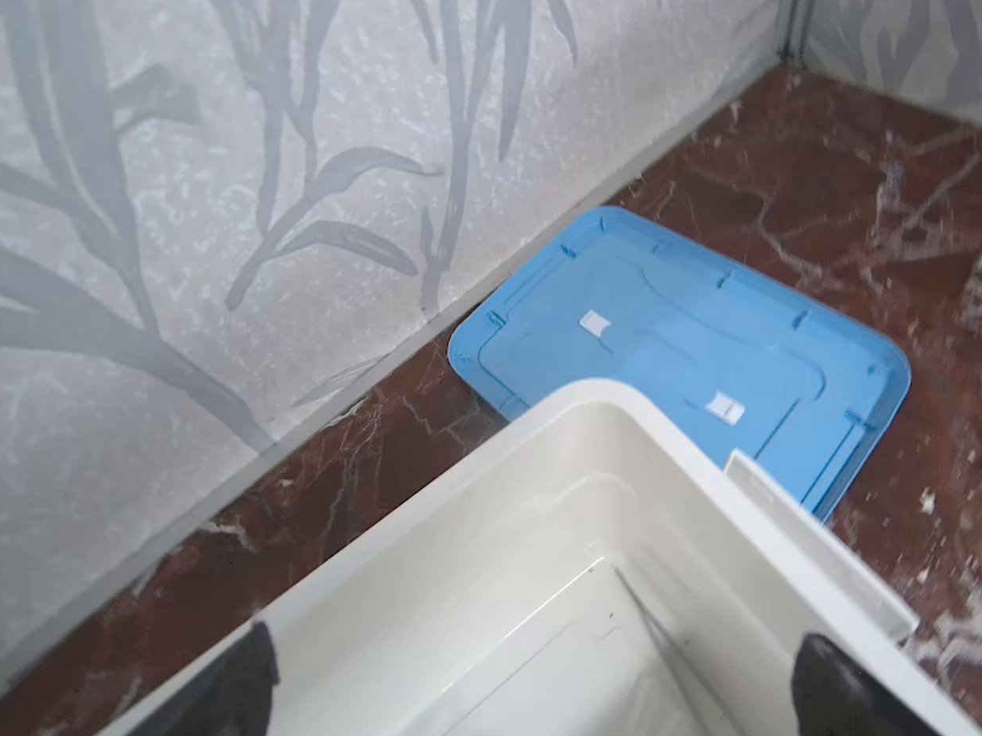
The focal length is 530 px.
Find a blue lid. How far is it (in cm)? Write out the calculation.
Pixel: (767, 373)
Edges: (503, 284), (867, 456)
Apparent span = √((867 − 503)² + (456 − 284)²) = 403 px
Physical span ≈ 34.2 cm
Depth = focal length × physical span ÷ apparent span = 530 × 34.2 ÷ 403 = 45.0 cm
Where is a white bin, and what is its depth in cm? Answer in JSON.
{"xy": [536, 656], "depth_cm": 36.3}
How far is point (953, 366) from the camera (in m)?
0.43
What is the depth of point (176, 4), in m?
0.32
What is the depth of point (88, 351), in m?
0.38
